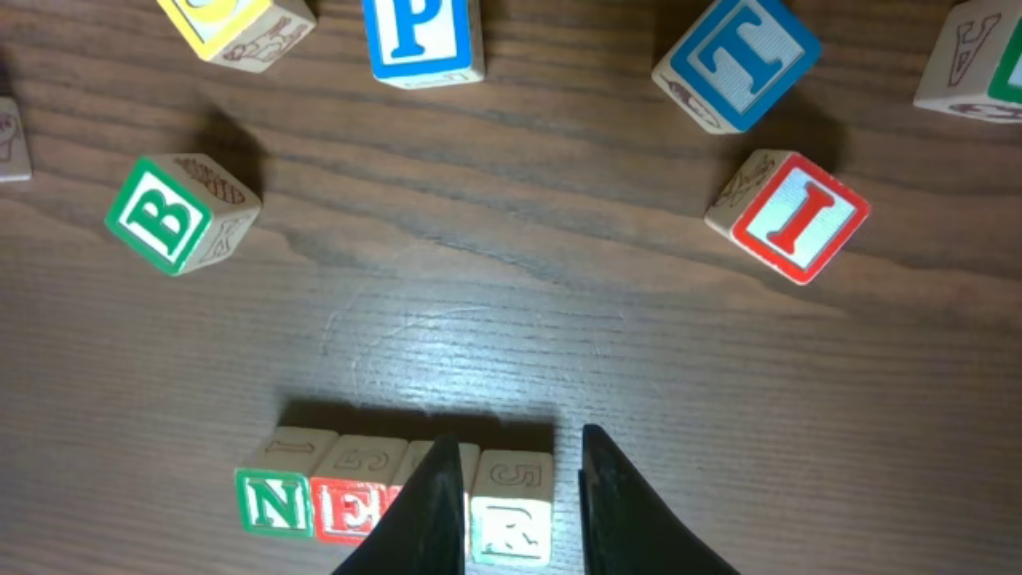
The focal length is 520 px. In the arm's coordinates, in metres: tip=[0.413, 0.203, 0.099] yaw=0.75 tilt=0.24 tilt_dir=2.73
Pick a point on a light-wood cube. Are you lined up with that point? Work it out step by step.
Light-wood cube: at (970, 87)
Spot straight below the gripper: (534, 318)
Offset right in the picture ≈ 0.121 m
Offset up in the picture ≈ 0.077 m
Picture right, in the arm's axes = (cos(yaw), sin(yaw)) = (cos(0.75), sin(0.75)) = (0.732, 0.682)
Picture up, in the arm's axes = (-sin(yaw), cos(yaw)) = (-0.682, 0.732)
Move = offset right · picture right + offset up · picture up = 0.121 · (0.732, 0.682) + 0.077 · (-0.682, 0.732) = (0.036, 0.139) m
Goal = tip + move = (0.413, 0.203) + (0.036, 0.139) = (0.449, 0.342) m
Distance to move = √(0.036² + 0.139²) = 0.144 m
Lined up (within 0.02 m)? 0.144 ≥ 0.02, so no
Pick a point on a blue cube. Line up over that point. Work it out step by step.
Blue cube: at (423, 32)
Spot straight below the gripper: (534, 318)
Offset right in the picture ≈ -0.031 m
Offset up in the picture ≈ 0.093 m
Picture right, in the arm's axes = (cos(yaw), sin(yaw)) = (cos(0.75), sin(0.75)) = (0.732, 0.682)
Picture up, in the arm's axes = (-sin(yaw), cos(yaw)) = (-0.682, 0.732)
Move = offset right · picture right + offset up · picture up = -0.031 · (0.732, 0.682) + 0.093 · (-0.682, 0.732) = (-0.086, 0.047) m
Goal = tip + move = (0.413, 0.203) + (-0.086, 0.047) = (0.327, 0.250) m
Distance to move = √((-0.086)² + 0.047²) = 0.098 m
Lined up to begin with (within 0.02 m)? 0.098 ≥ 0.02, so no
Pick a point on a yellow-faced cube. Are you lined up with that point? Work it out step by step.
Yellow-faced cube: at (240, 32)
Spot straight below the gripper: (534, 318)
Offset right in the picture ≈ -0.087 m
Offset up in the picture ≈ 0.095 m
Picture right, in the arm's axes = (cos(yaw), sin(yaw)) = (cos(0.75), sin(0.75)) = (0.732, 0.682)
Picture up, in the arm's axes = (-sin(yaw), cos(yaw)) = (-0.682, 0.732)
Move = offset right · picture right + offset up · picture up = -0.087 · (0.732, 0.682) + 0.095 · (-0.682, 0.732) = (-0.128, 0.010) m
Goal = tip + move = (0.413, 0.203) + (-0.128, 0.010) = (0.285, 0.213) m
Distance to move = √((-0.128)² + 0.010²) = 0.128 m
Lined up (within 0.02 m)? 0.128 ≥ 0.02, so no
